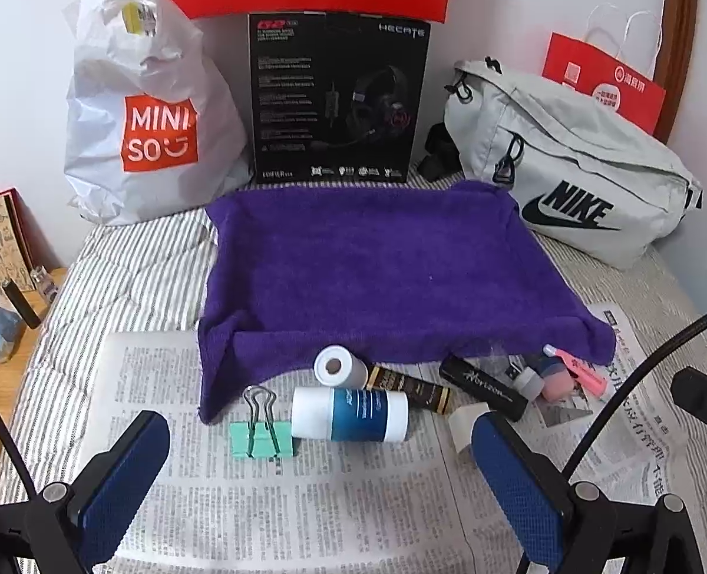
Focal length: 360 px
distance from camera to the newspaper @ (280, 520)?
Estimated at 0.19 m.

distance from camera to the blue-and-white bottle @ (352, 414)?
Estimated at 0.22 m.

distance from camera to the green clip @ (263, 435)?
Estimated at 0.22 m.

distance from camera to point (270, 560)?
Estimated at 0.17 m.

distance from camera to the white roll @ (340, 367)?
Estimated at 0.25 m.

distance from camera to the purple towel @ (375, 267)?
Estimated at 0.36 m.

